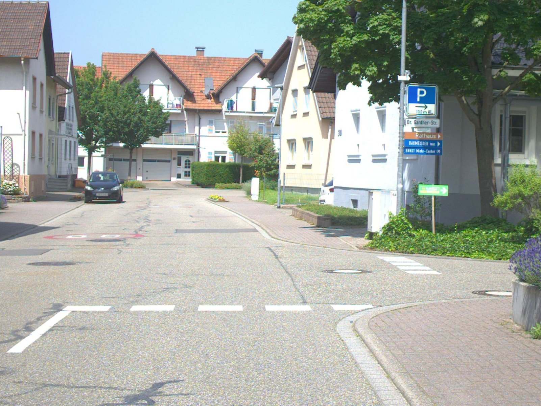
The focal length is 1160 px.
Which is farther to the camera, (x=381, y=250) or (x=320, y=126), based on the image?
(x=320, y=126)

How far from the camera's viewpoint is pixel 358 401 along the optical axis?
787cm

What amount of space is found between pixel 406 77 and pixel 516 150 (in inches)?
137

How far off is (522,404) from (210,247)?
1562 cm

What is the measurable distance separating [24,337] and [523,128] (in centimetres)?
2290

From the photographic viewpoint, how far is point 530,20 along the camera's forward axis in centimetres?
2163

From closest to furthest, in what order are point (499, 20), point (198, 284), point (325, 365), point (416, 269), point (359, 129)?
point (325, 365) → point (198, 284) → point (416, 269) → point (499, 20) → point (359, 129)

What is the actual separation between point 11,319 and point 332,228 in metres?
18.0

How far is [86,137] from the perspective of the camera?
78.4 meters

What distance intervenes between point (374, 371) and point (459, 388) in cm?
96

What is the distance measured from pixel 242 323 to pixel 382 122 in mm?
24273

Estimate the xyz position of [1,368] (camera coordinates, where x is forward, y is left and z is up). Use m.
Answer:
(8.77, 2.04, -1.25)

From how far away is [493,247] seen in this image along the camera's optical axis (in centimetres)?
2116

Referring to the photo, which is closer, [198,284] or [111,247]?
[198,284]

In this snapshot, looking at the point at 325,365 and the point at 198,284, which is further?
the point at 198,284

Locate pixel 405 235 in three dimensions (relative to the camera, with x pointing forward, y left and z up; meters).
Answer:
(23.06, -2.70, -0.65)

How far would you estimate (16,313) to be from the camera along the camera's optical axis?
12284mm

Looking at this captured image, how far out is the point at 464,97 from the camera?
88.2ft

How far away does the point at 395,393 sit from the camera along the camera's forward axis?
26.6 ft

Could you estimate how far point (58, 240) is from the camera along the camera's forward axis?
83.2ft

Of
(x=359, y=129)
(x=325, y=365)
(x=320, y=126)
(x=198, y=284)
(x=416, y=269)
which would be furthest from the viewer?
(x=320, y=126)

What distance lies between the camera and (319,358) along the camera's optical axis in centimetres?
949

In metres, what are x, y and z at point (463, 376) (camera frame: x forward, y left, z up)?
(8.58, -1.43, -1.27)
